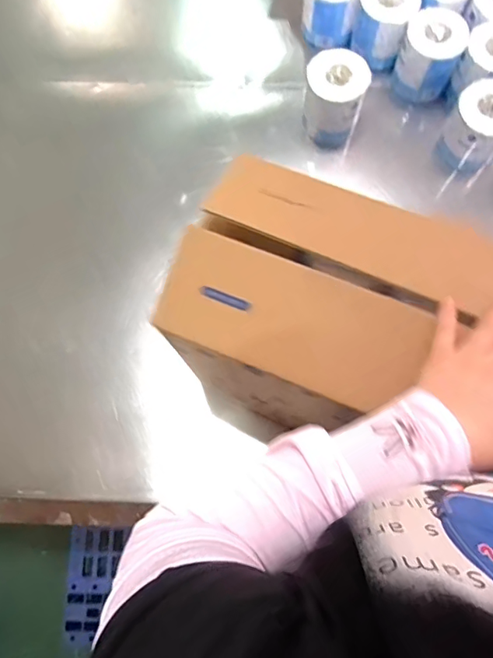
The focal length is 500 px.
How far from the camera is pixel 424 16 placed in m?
0.84

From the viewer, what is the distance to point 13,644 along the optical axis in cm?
152.6

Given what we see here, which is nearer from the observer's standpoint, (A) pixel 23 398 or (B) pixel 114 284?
(A) pixel 23 398

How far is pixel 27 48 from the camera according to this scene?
4.548ft

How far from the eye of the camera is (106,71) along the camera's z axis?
150.8 centimetres

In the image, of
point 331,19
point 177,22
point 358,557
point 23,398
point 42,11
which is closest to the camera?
point 358,557

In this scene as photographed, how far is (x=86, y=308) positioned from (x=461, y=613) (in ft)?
2.61

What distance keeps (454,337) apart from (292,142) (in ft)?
2.15

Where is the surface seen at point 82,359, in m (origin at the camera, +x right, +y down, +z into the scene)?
(-0.273, 0.051, 0.825)

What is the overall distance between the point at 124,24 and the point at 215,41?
0.27 meters

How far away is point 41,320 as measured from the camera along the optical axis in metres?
0.87

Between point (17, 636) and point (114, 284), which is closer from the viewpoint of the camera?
point (114, 284)

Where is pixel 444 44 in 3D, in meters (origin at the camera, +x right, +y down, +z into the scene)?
(0.333, -0.479, 0.836)

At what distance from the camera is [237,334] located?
460 mm

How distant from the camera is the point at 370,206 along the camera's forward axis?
1.610 ft

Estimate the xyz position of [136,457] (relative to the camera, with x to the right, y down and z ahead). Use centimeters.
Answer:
(-17.0, 19.9, 76.8)

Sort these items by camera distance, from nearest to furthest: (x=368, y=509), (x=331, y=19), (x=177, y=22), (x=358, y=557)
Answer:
(x=358, y=557)
(x=368, y=509)
(x=331, y=19)
(x=177, y=22)

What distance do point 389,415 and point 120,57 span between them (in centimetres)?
152.5

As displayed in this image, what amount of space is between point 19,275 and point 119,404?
326 mm

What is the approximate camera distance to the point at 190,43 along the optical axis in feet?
5.09

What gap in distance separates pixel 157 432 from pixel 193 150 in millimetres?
509

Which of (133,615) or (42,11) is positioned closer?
(133,615)

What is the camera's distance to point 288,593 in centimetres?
23.3
